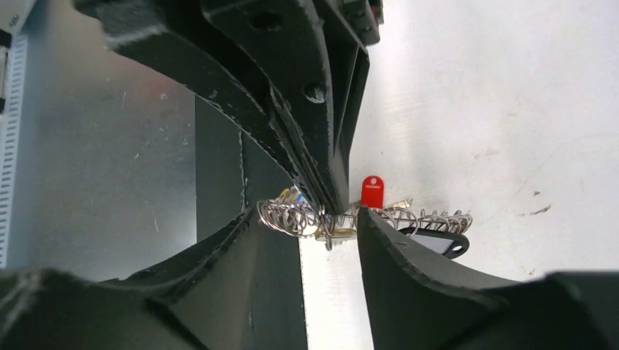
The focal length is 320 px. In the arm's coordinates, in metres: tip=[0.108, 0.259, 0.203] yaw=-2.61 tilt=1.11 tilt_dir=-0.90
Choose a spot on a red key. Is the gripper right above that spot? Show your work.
Red key: at (372, 187)
Going straight down, the gripper lands at: (357, 230)
Offset right in the image: about 0.019 m
Offset up in the image: about 0.040 m
Image right, in the arm's axes = (cos(yaw), sin(yaw)) = (cos(-2.61), sin(-2.61)) = (-0.862, -0.507)
Image up, in the arm's axes = (-sin(yaw), cos(yaw)) = (0.507, -0.862)
Move = offset right * image right + offset up * image up = 0.019 * (-0.862, -0.507) + 0.040 * (0.507, -0.862) = (0.004, -0.044) m
Goal = tip + move = (0.108, 0.259) + (0.004, -0.044) = (0.112, 0.215) m
Distance to move = sqrt(0.004^2 + (-0.044)^2) = 0.044 m
Lined up (within 0.02 m)? 0.044 >= 0.02, so no
